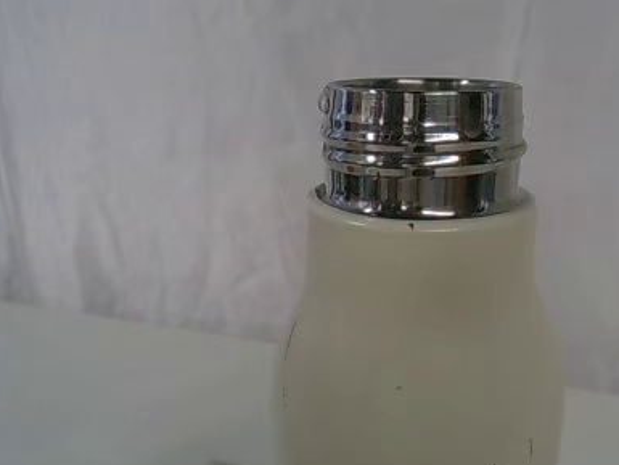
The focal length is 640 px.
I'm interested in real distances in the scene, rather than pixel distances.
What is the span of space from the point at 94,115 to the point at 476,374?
1.951 feet

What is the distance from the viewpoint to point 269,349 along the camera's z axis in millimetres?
530

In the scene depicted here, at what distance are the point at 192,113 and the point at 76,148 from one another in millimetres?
146

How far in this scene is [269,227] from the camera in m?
0.594

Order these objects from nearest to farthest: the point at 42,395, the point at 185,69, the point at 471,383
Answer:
the point at 471,383 < the point at 42,395 < the point at 185,69

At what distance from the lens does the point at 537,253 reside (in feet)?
1.614

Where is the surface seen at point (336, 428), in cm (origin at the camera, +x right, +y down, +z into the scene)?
(0.6, 4.0, 12.6)

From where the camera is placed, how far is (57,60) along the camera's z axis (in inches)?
25.60

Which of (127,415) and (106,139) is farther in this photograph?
(106,139)

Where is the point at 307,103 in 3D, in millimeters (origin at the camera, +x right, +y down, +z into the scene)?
(0, -106, 545)

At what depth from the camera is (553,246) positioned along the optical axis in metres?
0.484

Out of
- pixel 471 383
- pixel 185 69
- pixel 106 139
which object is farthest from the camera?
pixel 106 139

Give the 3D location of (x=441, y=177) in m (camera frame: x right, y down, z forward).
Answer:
(0.024, -0.010, 0.117)

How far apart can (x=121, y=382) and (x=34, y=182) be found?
301 mm

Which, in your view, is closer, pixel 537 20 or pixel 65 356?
pixel 537 20

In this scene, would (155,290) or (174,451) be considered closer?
(174,451)

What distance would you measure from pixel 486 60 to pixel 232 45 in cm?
21.8

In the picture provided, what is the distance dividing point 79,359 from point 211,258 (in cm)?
15.5

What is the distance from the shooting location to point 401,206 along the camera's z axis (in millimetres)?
118

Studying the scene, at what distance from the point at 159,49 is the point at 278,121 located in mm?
130

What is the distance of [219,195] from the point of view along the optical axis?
0.608 meters

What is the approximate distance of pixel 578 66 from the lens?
17.51 inches

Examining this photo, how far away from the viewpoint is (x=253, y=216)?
23.54 inches
